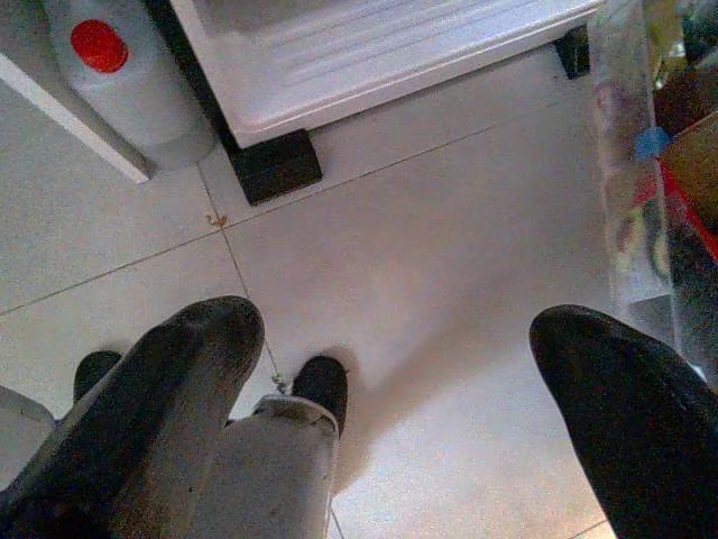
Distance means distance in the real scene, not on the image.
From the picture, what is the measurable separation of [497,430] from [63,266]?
0.638 meters

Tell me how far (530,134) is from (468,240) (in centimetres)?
19.2

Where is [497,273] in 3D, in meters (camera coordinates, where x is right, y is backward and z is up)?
(0.201, -0.647, -0.014)

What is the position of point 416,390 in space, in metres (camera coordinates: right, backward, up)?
(0.081, -0.619, -0.174)

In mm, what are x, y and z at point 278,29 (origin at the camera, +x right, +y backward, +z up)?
(-100, -560, 293)

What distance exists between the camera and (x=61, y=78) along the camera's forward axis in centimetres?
43.0

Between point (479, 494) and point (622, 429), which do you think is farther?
point (479, 494)

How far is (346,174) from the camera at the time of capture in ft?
2.121

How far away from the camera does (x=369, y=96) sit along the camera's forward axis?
1.939 ft

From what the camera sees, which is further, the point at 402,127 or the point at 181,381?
the point at 402,127

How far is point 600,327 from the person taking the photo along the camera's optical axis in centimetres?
8.3

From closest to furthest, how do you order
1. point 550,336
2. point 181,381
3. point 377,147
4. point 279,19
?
point 181,381 → point 550,336 → point 279,19 → point 377,147

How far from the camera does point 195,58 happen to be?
0.405 meters

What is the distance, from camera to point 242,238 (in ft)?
2.061

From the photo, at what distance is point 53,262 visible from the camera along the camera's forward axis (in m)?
0.612

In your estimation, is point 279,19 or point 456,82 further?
point 456,82

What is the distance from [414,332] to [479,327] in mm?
93

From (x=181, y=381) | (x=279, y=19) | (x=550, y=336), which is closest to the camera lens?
(x=181, y=381)

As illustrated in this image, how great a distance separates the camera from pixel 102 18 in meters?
0.405

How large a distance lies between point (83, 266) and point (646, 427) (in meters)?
0.689

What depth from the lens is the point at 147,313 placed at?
610 mm

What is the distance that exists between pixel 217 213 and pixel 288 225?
0.101 m

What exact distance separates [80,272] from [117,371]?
0.642m
